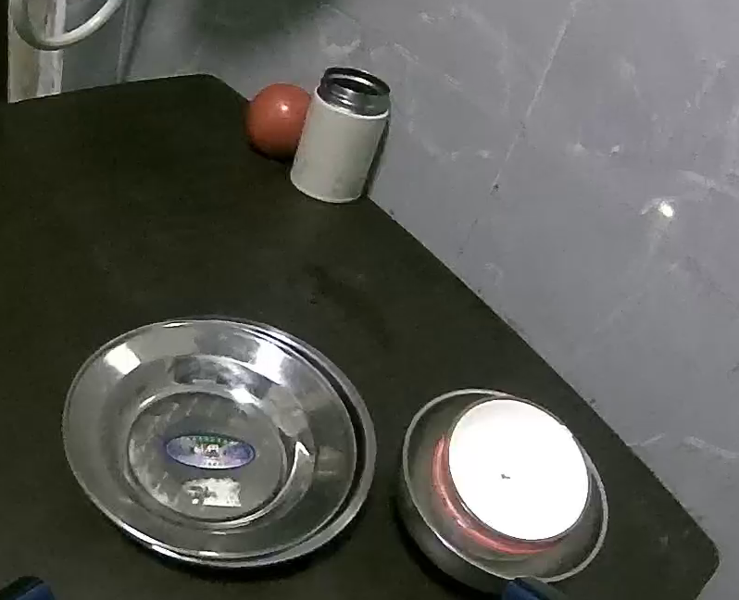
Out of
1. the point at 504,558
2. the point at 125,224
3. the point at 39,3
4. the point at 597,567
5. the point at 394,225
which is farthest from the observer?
the point at 39,3

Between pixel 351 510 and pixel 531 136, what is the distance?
0.311m

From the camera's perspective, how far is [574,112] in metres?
0.472

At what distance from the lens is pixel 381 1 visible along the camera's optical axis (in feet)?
1.857

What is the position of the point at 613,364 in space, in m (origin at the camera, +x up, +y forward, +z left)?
(-0.043, 0.500, -0.184)

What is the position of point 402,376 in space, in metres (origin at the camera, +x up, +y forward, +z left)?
(-0.051, 0.473, -0.023)

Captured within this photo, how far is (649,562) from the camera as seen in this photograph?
0.413m

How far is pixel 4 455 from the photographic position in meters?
0.330

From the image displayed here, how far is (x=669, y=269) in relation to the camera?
1.474 feet

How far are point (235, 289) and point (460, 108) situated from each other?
230 mm

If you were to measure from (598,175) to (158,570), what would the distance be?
1.250ft

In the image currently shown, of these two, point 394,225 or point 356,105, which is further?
point 394,225

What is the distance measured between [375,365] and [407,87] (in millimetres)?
251

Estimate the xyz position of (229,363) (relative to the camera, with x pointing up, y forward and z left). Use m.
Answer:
(-0.037, 0.405, 0.083)

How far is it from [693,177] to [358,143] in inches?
10.95

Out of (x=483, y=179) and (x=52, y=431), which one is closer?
(x=52, y=431)

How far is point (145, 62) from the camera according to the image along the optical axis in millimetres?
876

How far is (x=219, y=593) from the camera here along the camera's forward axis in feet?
1.023

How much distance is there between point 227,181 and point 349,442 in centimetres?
30.3

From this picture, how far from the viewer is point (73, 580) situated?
0.292m

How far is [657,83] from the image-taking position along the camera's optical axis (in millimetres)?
418

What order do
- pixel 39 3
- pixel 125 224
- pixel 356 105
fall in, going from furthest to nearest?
pixel 39 3, pixel 356 105, pixel 125 224
